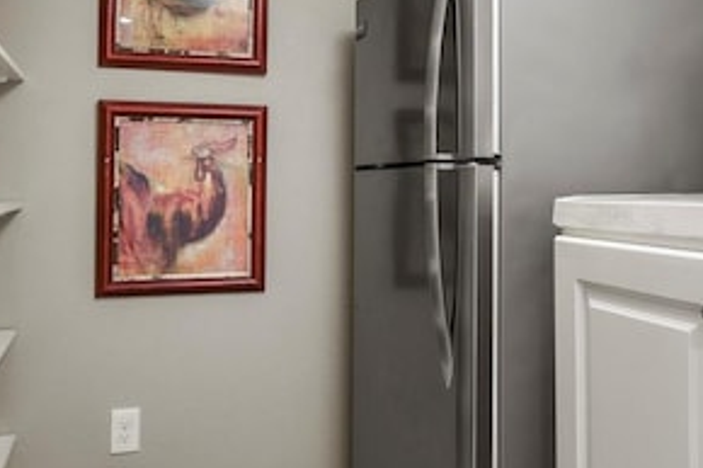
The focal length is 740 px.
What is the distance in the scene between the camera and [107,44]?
7.11ft

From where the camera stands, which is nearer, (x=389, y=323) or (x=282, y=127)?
(x=389, y=323)

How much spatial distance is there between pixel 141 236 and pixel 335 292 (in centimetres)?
64

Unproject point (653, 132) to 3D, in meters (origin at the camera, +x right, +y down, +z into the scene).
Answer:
(0.67, -0.23, 1.62)

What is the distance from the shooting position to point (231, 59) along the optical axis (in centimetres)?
227

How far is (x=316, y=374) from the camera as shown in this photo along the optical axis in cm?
243

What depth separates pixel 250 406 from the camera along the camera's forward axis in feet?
7.79

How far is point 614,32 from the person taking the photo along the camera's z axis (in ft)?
5.16

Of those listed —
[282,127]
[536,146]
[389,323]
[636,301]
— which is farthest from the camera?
[282,127]

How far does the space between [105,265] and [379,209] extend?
32.7 inches

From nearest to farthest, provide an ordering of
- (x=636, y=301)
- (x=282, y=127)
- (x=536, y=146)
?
(x=636, y=301)
(x=536, y=146)
(x=282, y=127)

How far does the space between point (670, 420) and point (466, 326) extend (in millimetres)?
499

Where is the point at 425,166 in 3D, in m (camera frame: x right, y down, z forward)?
(0.17, -0.16, 1.71)

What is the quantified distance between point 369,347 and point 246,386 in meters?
0.47

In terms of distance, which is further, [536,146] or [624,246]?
[536,146]

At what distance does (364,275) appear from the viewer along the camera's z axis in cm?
217

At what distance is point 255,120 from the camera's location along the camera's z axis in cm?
231

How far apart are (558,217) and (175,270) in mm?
1286

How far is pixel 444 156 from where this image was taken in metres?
1.62

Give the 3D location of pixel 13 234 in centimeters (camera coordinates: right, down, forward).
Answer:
(-96, -1, 213)

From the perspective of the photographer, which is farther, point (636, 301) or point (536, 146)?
point (536, 146)

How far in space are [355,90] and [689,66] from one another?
3.22 ft

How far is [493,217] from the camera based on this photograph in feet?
4.96
